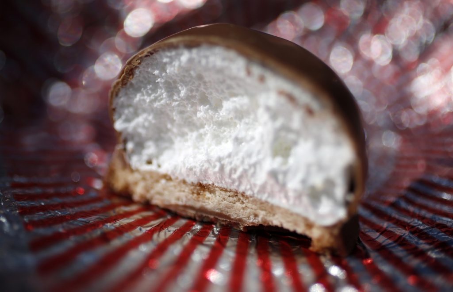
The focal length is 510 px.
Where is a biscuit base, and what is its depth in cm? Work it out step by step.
Position in the image: (225, 207)
Edge pixels: (107, 174), (355, 241)
Span in pixels = sqrt((355 - 107)^2 + (241 - 174)^2) = 257 px
Physical span ≈ 5.0 cm
Depth = focal length * physical span / span in pixels = 510 * 5.0 / 257 = 9.9 cm
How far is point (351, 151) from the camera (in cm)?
8.2
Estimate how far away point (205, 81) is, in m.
0.093
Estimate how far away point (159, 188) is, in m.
0.106
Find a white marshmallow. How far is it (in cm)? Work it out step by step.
Position in the image: (236, 130)
Edge pixels: (126, 86), (348, 177)
Span in pixels = sqrt((348 - 126)^2 + (177 - 86)^2) = 240 px
Physical span ≈ 4.3 cm
Depth = focal length * physical span / span in pixels = 510 * 4.3 / 240 = 9.1 cm
